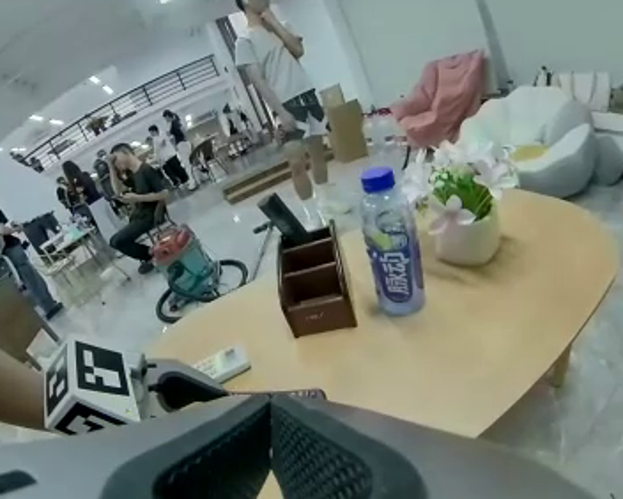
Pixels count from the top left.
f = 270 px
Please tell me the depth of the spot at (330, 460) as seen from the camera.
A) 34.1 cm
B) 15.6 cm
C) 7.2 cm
C) 7.2 cm
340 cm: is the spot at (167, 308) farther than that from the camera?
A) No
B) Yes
A) No
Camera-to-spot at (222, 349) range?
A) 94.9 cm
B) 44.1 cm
B) 44.1 cm
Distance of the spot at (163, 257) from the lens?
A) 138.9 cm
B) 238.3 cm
A) 138.9 cm
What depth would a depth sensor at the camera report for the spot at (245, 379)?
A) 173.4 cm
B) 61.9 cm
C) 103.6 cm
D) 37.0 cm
D) 37.0 cm
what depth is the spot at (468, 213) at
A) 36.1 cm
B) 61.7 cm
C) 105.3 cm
A) 36.1 cm
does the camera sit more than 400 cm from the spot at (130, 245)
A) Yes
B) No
B) No
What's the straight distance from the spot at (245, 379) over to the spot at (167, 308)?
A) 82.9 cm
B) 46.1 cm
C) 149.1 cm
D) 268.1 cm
C) 149.1 cm
